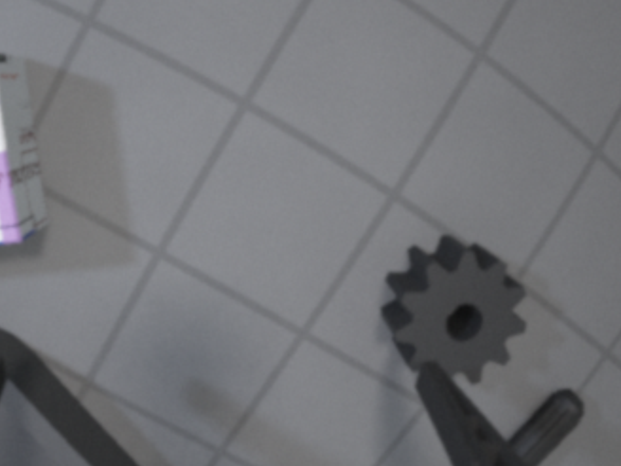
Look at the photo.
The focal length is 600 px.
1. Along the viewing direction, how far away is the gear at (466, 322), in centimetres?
17.4 centimetres
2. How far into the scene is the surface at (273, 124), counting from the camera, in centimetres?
16.6 centimetres
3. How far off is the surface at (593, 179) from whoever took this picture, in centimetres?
18.0 centimetres
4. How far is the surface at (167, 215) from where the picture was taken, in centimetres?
16.8 centimetres
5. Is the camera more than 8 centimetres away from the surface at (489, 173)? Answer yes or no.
yes
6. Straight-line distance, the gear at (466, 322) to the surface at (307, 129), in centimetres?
7.2 centimetres
